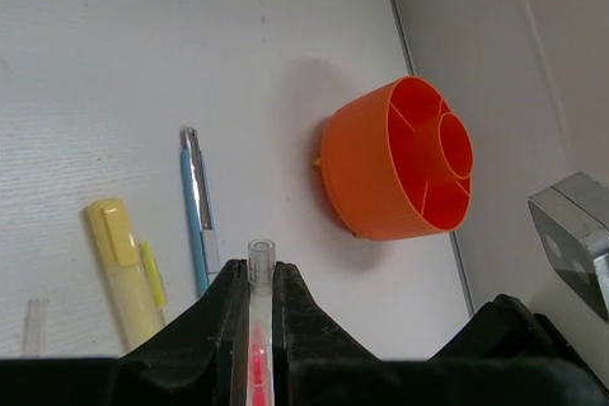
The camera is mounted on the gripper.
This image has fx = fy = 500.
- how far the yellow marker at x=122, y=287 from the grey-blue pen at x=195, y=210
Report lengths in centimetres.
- 8.2 centimetres
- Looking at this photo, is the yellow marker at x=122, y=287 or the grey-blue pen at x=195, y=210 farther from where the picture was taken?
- the grey-blue pen
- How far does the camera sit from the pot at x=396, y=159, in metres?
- 0.455 metres
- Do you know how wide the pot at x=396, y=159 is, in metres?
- 0.146 metres
